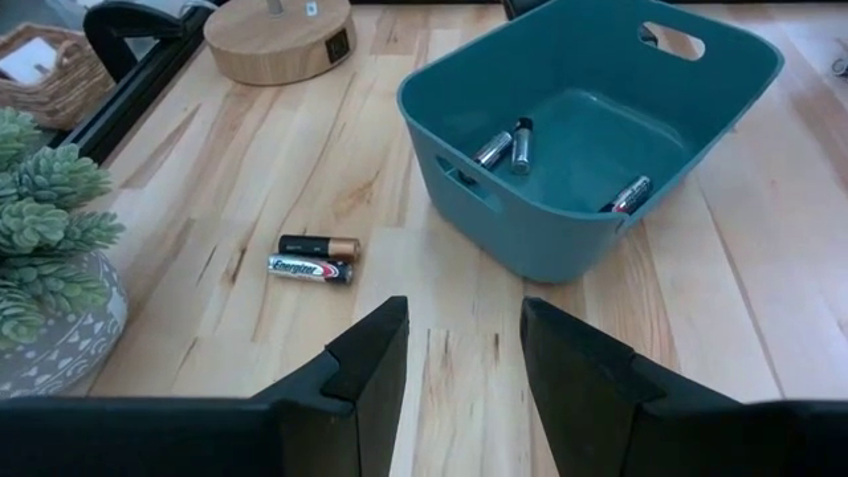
Q: If the items were numbered upward starting from the bottom of the picture, which of the Duracell battery at (x=310, y=245) or the silver battery at (x=522, y=133) gets the smaller number?
A: the Duracell battery
Q: Should an alarm that triggers when the silver battery at (x=522, y=133) is right of the gripper in the camera view stay silent?
A: no
Q: Sweeping your eyes right to left across the picture, which one do you see second, the silver-and-black cylindrical battery at (x=286, y=265) or the black-and-copper battery at (x=628, y=198)?
A: the silver-and-black cylindrical battery
Q: If the photo were cut vertically halfway between the silver-and-black cylindrical battery at (x=286, y=265) and the silver battery at (x=522, y=133), would the silver battery at (x=522, y=133) be on the left or right piece?
A: right
